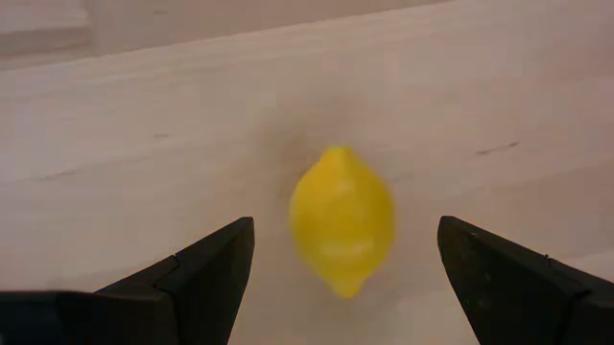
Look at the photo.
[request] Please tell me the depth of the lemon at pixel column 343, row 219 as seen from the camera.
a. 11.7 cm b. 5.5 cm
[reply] a
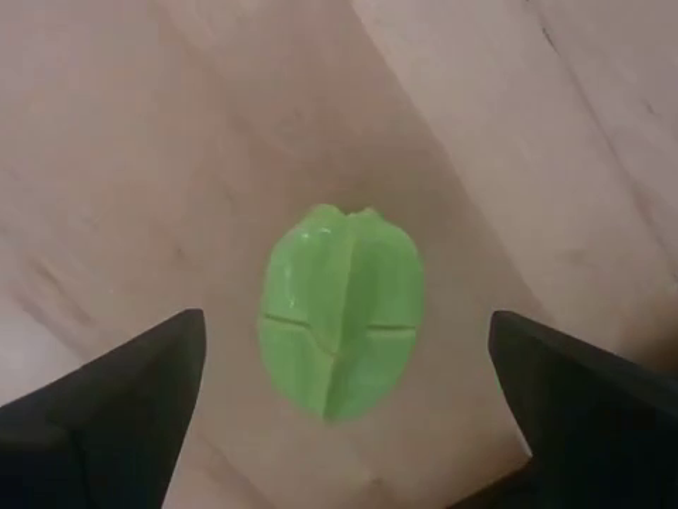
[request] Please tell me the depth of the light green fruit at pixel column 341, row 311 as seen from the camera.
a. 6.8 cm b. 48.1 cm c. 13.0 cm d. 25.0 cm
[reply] c
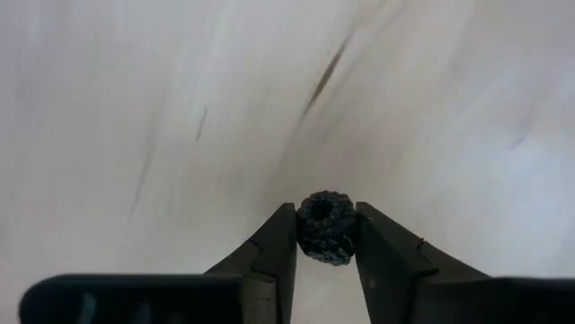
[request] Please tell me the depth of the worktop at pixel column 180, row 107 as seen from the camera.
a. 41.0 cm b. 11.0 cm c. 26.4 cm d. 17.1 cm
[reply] b
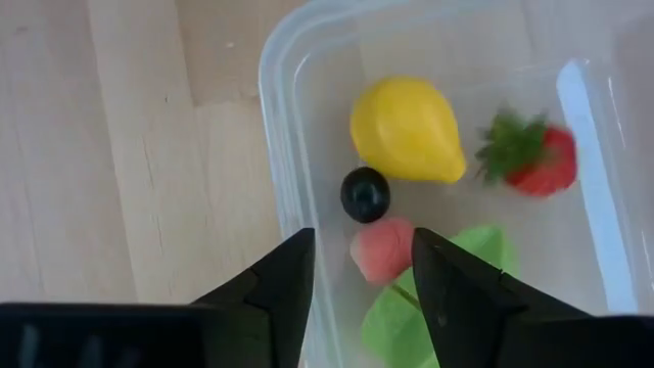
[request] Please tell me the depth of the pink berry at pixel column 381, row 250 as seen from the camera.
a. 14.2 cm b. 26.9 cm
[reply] a
